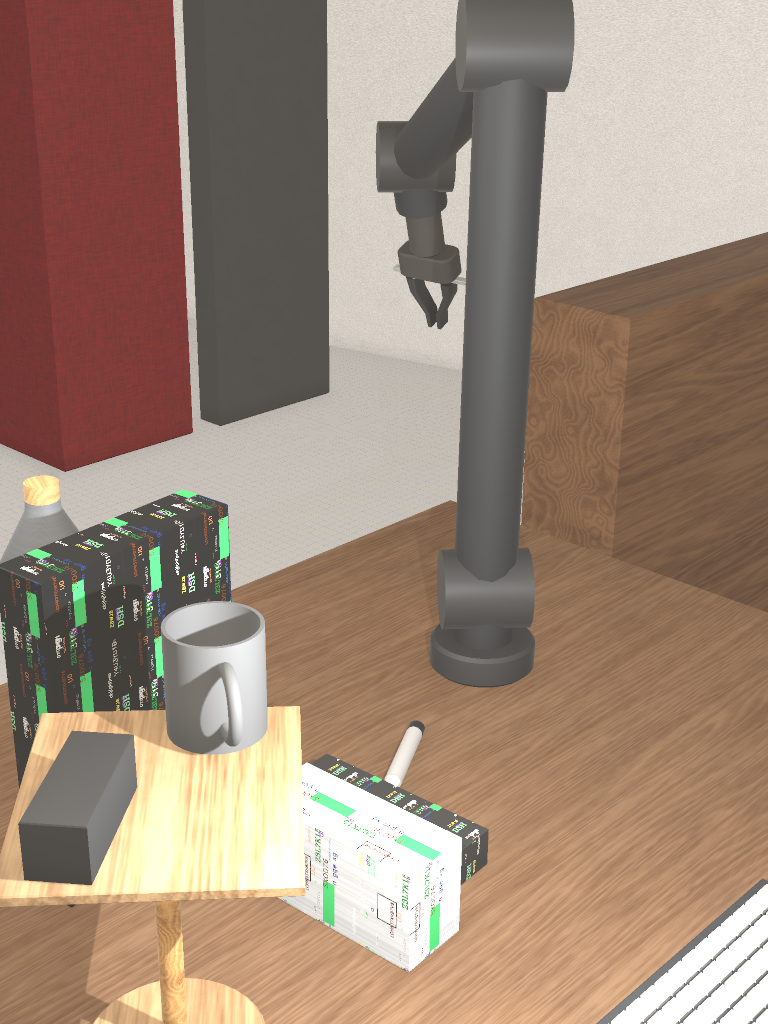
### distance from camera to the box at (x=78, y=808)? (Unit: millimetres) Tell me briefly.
The box at (x=78, y=808) sits about 861 millimetres away.

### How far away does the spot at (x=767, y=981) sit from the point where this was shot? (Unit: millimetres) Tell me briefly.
It's roughly 1084 millimetres from the lens.

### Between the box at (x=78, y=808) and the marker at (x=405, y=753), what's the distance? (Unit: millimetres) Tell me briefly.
Somewhere around 558 millimetres.

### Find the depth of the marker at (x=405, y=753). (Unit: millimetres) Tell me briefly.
Depth: 1377 millimetres.

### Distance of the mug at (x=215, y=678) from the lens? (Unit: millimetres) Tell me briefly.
That's 971 millimetres.

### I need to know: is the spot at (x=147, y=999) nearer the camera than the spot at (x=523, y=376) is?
yes

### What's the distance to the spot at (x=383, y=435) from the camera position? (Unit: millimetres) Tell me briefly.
Depth: 4126 millimetres.

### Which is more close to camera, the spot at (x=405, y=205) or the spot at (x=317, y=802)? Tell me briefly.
The spot at (x=317, y=802), by the look of it.

